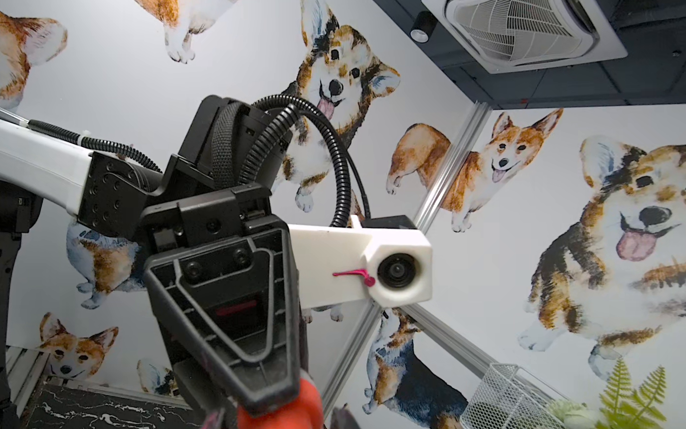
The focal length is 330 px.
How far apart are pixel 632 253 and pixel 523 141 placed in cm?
30.9

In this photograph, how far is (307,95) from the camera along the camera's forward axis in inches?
28.14

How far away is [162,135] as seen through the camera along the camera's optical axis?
588 mm

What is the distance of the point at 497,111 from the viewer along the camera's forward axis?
0.929 metres

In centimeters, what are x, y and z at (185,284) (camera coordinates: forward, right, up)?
(12.8, -6.6, -2.8)

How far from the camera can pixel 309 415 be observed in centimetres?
9.5

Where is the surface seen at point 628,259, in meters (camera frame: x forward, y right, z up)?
(0.630, 0.453, -0.073)

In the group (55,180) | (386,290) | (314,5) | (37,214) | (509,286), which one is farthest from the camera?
(509,286)

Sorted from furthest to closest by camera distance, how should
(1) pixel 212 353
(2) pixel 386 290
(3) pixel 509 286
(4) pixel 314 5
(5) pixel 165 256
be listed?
(3) pixel 509 286 > (4) pixel 314 5 > (2) pixel 386 290 > (5) pixel 165 256 > (1) pixel 212 353

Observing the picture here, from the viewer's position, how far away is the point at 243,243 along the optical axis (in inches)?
5.71

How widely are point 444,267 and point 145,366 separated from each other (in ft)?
2.436

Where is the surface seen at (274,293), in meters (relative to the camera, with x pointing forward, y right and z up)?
(0.129, -0.028, -0.030)

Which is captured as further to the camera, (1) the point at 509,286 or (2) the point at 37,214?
(1) the point at 509,286

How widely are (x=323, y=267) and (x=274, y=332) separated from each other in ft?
0.258

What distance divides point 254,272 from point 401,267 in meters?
0.081

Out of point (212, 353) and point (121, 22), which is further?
point (121, 22)

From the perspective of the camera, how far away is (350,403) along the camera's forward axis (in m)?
0.892

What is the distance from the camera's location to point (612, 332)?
0.603 meters

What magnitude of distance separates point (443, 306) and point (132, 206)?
743mm

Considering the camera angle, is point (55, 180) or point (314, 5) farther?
point (314, 5)

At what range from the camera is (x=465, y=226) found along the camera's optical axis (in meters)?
0.864

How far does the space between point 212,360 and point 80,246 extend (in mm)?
653

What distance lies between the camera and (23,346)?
1.770 ft
